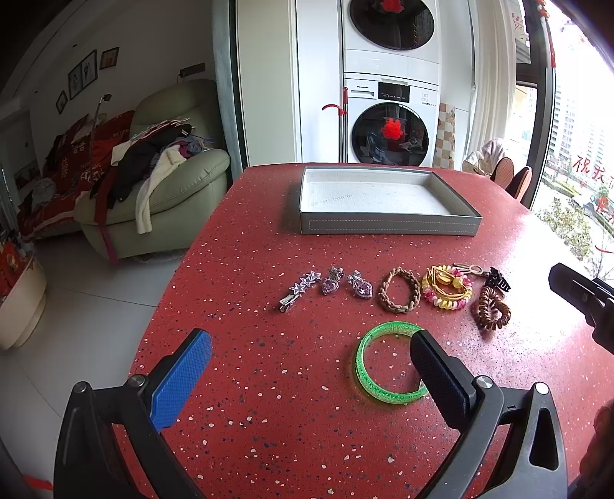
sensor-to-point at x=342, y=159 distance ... 1198 mm
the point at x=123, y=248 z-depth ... 988 mm
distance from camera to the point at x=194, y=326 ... 218 mm
